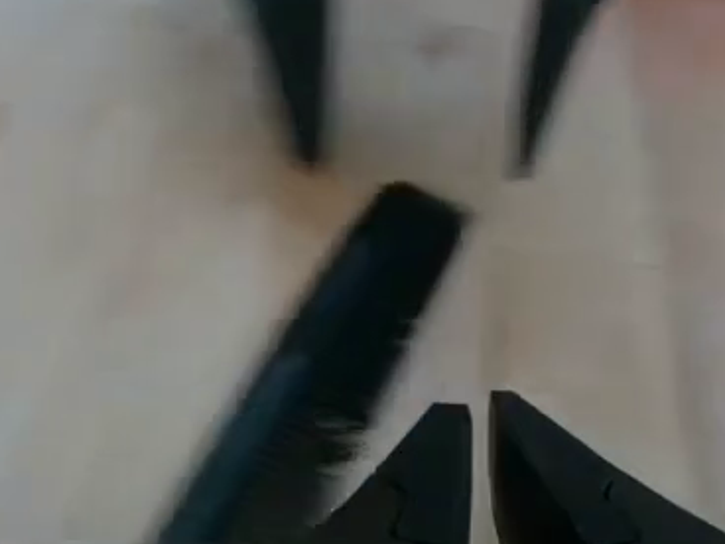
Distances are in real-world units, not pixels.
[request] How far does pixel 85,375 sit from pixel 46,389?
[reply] About 8 millimetres
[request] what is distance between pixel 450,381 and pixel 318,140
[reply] About 72 millimetres
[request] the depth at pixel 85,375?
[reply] About 141 millimetres
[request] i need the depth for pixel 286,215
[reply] About 168 millimetres
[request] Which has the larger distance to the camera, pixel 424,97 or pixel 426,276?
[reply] Pixel 424,97
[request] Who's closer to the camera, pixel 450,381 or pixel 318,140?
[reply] Pixel 450,381
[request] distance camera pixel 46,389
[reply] About 138 millimetres
